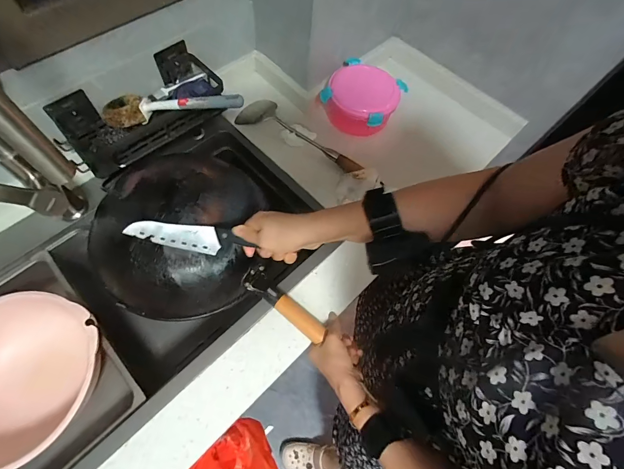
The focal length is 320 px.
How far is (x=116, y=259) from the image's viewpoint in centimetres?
47.6

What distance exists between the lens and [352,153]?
2.683 ft

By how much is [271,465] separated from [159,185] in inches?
19.52

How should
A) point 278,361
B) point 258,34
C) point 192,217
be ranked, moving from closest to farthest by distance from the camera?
1. point 192,217
2. point 278,361
3. point 258,34

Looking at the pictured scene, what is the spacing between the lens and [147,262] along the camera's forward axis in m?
0.470

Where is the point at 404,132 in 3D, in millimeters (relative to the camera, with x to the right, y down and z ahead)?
(223, -250, 787)

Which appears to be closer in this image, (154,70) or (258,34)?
(154,70)

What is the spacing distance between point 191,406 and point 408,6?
836 millimetres

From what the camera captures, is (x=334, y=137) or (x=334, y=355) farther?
(x=334, y=137)

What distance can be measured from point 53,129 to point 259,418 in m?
1.093

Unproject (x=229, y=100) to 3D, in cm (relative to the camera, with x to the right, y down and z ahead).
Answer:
(-14.6, -23.5, 54.6)

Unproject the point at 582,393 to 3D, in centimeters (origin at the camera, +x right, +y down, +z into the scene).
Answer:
(14.9, 8.8, 18.9)

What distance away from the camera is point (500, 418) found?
0.717ft

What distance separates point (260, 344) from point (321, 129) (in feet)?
1.740

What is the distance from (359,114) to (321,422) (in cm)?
106.1

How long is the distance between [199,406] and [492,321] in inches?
17.30

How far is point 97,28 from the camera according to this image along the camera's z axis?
573mm

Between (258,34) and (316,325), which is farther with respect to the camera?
(258,34)

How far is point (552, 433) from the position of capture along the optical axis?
0.195m

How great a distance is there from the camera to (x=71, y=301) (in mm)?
535

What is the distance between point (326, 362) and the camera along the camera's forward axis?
0.481 meters

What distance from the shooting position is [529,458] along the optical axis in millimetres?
200

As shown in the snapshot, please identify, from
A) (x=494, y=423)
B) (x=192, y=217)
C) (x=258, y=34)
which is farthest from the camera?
(x=258, y=34)
